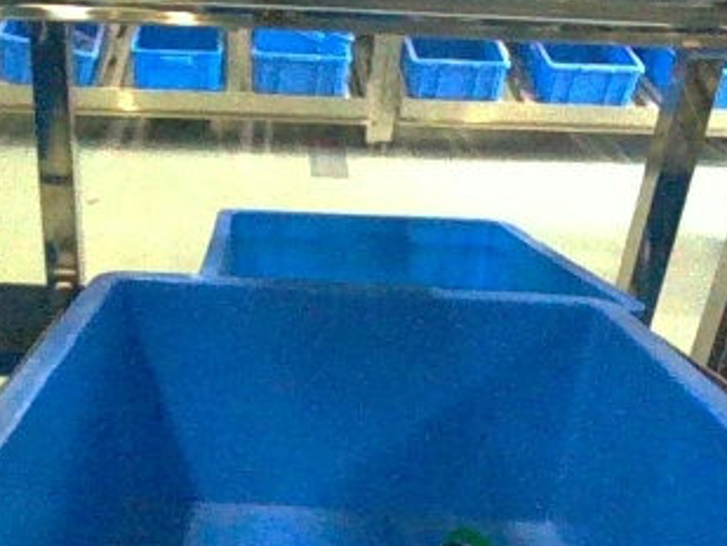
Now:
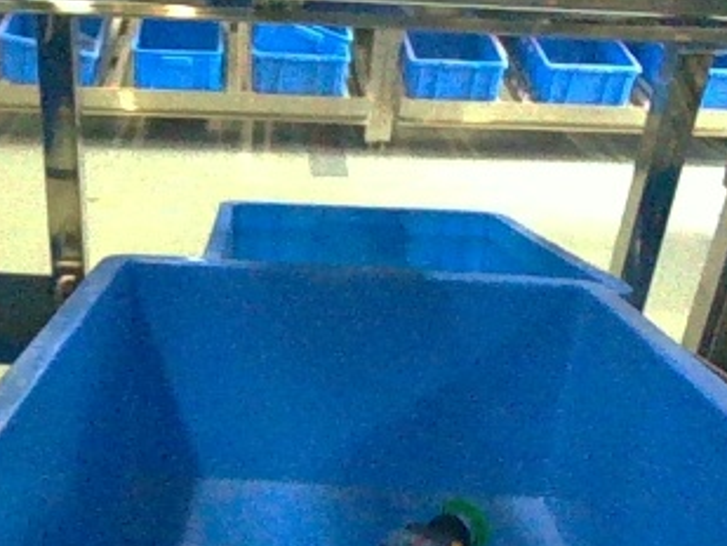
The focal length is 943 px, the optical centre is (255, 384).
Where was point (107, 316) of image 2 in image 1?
[99, 339]
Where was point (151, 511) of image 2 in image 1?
[146, 539]
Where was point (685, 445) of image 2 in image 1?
[707, 481]
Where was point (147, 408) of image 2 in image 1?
[141, 430]
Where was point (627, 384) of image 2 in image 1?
[642, 411]
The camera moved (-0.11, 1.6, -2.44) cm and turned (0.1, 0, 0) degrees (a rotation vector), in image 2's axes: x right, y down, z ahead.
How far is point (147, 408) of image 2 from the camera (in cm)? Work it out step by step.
Match in image 1: (141, 430)
Lens distortion: small
Corrected for the turn = (141, 430) rotated by (-0.1, 0, 0) degrees = (141, 432)
Disparity in y = 432 - 408 = 24 px
Pixels from centre = 432 - 384 = 48 px
Depth = (focal length * move down - pixels from centre * move ahead) / disparity = (943 * 1.6 - 48 * (-2.44)) / 24 = (1508.8 - (-117.12)) / 24 = 1625.92 / 24 = 67.7 cm
